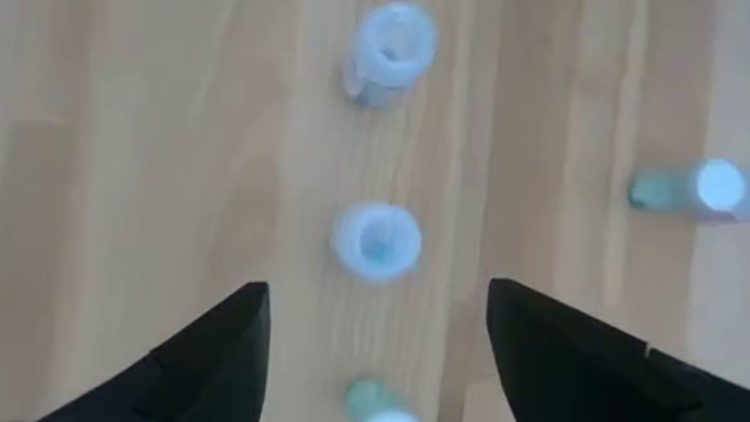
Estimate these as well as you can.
- What's the forward offset of the bottle seen at (725, 190) from the fingertips along the tool axis in inches? Reply in plain English.
- Moving straight along its axis, the tool tip reaches the level of the bottle seen at (725, 190) after 7 in.
- What is the lateral distance, with direction, from the gripper tips to the bottle seen at (725, 190) in inches? Reply in plain English.
- The lateral offset of the bottle seen at (725, 190) from the gripper fingertips is 8 in right.
